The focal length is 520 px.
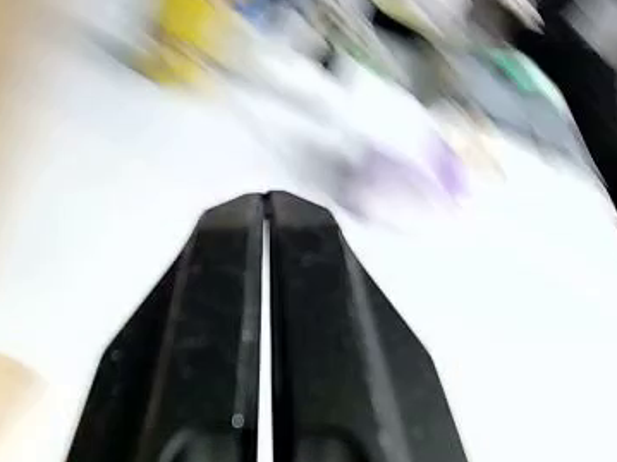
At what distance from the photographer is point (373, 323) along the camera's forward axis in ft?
0.218

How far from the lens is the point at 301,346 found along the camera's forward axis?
62mm

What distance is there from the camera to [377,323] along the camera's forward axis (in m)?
0.067

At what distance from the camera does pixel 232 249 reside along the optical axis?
0.073 meters

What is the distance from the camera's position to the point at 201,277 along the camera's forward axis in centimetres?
6.9
